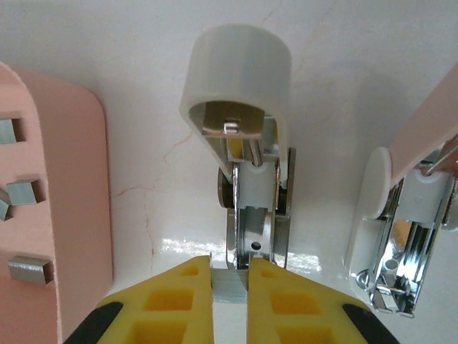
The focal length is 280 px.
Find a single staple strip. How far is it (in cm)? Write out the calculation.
Position in the image: (229, 287)
Edges: (227, 302), (229, 269)
Apparent size = sqrt((229 - 227)^2 + (302 - 269)^2) = 33 px
Physical size: about 1.0 cm
Distance from the camera = focal length * physical size / apparent size = 280 * 1.0 / 33 = 8.5 cm
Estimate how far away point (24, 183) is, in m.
0.147
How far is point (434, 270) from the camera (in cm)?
11.4
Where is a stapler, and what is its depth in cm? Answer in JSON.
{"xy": [240, 79], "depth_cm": 5.0}
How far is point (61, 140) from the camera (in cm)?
10.3
